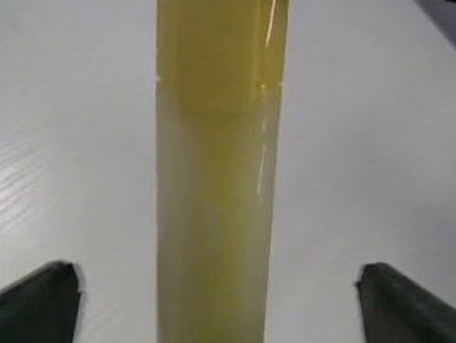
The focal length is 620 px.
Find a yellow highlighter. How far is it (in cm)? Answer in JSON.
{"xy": [222, 0], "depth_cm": 10.0}
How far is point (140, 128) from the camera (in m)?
0.37
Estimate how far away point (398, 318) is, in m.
0.12
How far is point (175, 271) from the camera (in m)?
0.12
